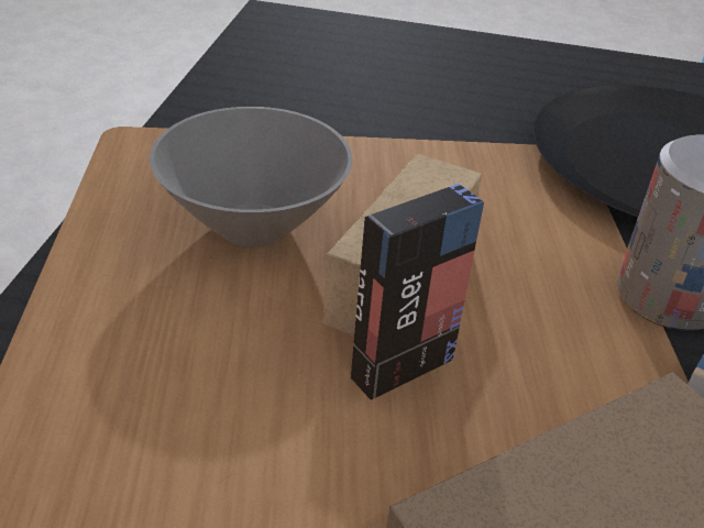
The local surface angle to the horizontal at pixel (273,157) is 53°.
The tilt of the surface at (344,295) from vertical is 0°.
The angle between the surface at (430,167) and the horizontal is 0°.
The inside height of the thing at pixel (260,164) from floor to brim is 2.3 inches.
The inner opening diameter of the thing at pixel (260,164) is 5.2 inches.
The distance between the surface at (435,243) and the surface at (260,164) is 9.1 inches.
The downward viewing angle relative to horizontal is 39°.
